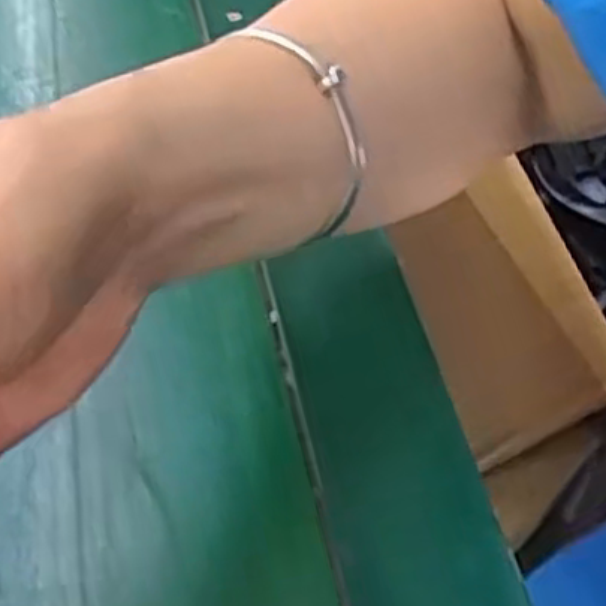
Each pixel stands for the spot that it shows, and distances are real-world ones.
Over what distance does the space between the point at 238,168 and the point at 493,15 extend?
124 millimetres

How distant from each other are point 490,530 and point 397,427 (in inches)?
1.82

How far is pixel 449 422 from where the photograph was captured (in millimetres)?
342

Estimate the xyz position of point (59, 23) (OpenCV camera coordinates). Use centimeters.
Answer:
(-11.8, -13.5, 49.6)

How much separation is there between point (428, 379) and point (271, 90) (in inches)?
5.02

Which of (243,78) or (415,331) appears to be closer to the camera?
(243,78)

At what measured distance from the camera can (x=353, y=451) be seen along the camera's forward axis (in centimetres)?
34.0

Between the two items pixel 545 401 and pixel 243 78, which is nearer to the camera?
pixel 243 78

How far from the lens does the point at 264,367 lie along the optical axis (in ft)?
1.183

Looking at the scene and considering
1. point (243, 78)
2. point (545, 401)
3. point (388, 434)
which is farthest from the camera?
point (545, 401)

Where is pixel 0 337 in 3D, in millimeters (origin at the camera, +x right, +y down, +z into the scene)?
(-51, 6, 175)

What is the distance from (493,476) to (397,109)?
1.020ft

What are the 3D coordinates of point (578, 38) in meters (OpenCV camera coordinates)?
(0.075, -0.073, 0.283)

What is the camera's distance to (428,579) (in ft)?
1.001

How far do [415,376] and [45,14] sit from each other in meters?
0.277

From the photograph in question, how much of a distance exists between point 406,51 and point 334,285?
9.1cm

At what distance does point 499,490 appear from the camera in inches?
21.95

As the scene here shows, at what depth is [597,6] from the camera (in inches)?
10.69

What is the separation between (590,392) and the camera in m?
0.463

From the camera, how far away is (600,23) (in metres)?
0.274

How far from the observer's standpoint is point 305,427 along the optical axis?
0.343 meters

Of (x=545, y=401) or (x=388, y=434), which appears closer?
(x=388, y=434)

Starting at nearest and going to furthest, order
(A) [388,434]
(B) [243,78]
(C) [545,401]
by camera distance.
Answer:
(B) [243,78], (A) [388,434], (C) [545,401]
